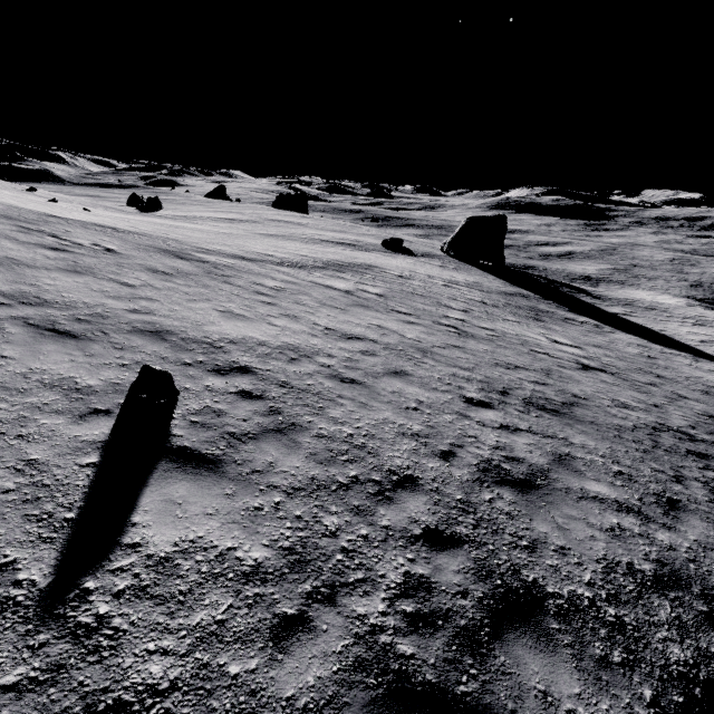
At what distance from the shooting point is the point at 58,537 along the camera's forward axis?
3668mm

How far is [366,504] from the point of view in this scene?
17.3ft

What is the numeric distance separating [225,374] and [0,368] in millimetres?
3374

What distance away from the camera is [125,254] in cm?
1284

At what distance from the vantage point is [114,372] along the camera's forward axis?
20.9ft

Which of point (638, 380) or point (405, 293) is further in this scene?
point (405, 293)

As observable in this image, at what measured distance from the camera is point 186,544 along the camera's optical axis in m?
3.98

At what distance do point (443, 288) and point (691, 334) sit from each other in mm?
21571

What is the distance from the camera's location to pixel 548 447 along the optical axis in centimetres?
800

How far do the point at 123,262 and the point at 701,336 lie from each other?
38.6 m

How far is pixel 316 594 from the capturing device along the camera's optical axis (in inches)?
154

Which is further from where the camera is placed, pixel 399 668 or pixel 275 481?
pixel 275 481

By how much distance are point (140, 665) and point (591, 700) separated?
4.46 m

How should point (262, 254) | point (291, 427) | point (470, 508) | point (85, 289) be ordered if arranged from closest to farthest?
point (470, 508)
point (291, 427)
point (85, 289)
point (262, 254)

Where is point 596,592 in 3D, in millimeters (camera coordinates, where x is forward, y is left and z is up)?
(4906, -3289, -3243)

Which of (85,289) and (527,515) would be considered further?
(85,289)

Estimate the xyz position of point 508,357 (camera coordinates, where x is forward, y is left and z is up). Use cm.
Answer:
(1318, -558, -2)

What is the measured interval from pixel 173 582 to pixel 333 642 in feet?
5.59

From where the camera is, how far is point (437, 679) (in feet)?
11.5

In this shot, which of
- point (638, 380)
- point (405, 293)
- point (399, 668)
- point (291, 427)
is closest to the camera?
point (399, 668)

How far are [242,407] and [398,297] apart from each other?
1258cm

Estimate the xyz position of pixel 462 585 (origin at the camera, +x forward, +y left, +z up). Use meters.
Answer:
(4.52, -1.33, -2.89)

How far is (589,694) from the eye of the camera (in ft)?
12.4
